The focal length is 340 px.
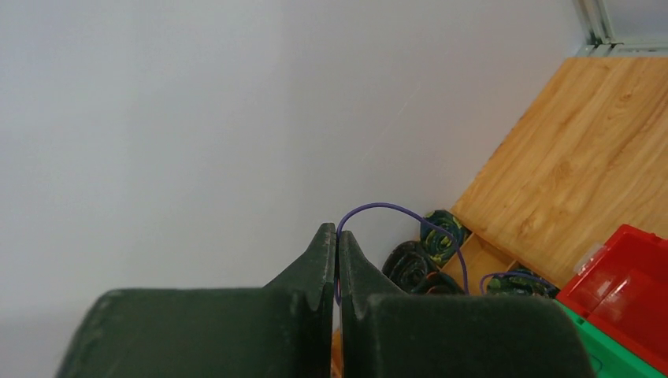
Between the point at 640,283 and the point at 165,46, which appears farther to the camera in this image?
the point at 640,283

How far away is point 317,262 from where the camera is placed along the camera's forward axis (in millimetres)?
100

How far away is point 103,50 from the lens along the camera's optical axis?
0.362m

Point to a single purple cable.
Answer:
(395,207)

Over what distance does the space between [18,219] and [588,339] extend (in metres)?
0.648

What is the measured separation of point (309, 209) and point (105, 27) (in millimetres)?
338

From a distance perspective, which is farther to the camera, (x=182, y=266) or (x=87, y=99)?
(x=182, y=266)

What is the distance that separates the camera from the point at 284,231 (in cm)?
53.7

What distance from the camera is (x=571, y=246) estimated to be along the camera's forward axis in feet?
1.619

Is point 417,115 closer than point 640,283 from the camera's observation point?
No

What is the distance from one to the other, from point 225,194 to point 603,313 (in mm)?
517

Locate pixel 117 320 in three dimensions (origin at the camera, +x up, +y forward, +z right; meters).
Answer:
(-0.012, 0.032, -0.021)

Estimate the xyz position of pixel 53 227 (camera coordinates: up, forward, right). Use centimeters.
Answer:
(-4.1, 39.7, -33.9)

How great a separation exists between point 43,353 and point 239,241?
28.2cm

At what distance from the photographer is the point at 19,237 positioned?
38.5cm

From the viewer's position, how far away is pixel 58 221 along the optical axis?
397 millimetres

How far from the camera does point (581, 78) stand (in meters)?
0.634

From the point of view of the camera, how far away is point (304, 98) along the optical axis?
480mm
